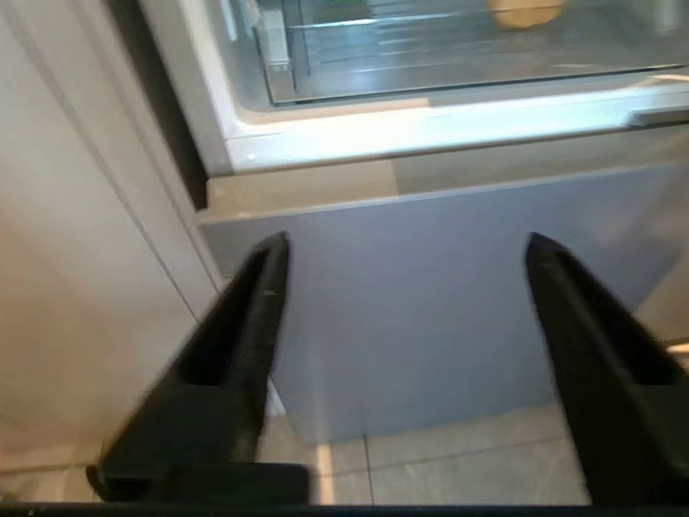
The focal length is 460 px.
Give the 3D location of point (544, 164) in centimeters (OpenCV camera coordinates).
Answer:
(21.2, -10.0, 48.3)

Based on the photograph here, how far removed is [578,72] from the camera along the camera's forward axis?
46.5 cm

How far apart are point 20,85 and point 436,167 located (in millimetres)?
392

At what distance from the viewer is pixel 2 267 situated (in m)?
0.602

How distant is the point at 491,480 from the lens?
100.7cm

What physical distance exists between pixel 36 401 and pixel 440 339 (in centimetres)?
75.9

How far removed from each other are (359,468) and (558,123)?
2.776ft

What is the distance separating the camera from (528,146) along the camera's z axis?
50.0cm

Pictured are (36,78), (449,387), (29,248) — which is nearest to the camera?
(36,78)

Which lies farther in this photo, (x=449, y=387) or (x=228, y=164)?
(x=449, y=387)

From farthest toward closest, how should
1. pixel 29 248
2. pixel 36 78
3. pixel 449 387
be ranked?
pixel 449 387 > pixel 29 248 > pixel 36 78

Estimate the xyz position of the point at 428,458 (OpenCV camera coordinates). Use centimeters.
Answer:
(18.8, 45.1, 104.2)

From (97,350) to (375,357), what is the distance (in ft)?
1.482

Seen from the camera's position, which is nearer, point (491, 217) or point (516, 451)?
point (491, 217)

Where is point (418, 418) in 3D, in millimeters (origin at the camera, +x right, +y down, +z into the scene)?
(159, 346, 1002)

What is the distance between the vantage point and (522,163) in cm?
48.6

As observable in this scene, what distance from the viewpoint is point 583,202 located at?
0.509 meters

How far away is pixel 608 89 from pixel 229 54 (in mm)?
387

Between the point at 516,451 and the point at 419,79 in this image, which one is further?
the point at 516,451

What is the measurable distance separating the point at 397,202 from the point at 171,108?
24.2 centimetres

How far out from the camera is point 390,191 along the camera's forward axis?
47.2 centimetres

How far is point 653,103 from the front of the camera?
495mm

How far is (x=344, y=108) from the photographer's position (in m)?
0.471
